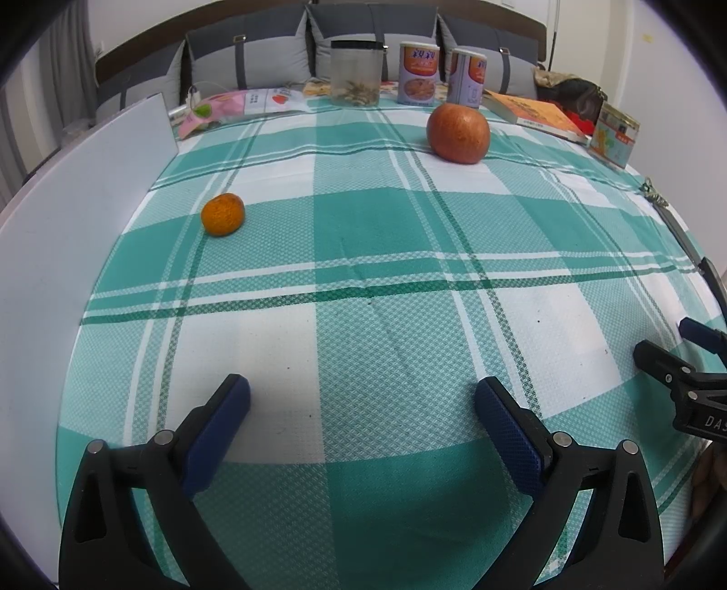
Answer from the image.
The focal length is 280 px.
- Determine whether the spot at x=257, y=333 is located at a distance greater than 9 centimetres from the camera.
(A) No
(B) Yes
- B
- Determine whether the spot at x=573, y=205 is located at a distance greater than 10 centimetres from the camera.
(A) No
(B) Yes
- B
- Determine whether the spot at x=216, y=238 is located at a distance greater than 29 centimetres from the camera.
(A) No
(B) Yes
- A
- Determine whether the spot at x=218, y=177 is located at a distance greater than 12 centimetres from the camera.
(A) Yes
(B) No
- A
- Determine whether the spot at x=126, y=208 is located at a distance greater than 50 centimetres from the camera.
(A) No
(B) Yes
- A
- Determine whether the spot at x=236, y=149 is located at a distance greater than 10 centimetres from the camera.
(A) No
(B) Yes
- B
